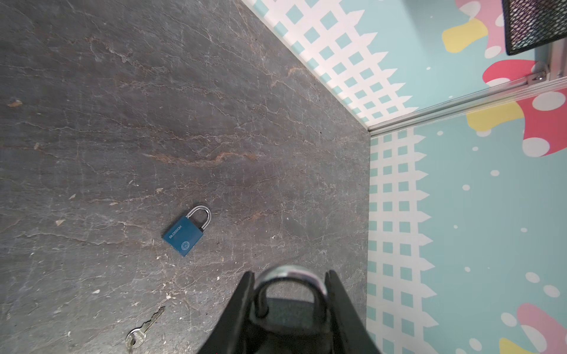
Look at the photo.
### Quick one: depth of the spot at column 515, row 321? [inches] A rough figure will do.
About 16 inches

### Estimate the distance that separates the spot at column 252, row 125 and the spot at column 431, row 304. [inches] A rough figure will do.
About 23 inches

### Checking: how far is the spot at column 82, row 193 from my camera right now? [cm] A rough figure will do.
About 21 centimetres

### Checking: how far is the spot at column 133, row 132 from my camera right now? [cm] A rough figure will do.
About 25 centimetres

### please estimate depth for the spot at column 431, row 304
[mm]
About 497 millimetres

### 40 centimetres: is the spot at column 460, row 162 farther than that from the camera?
Yep

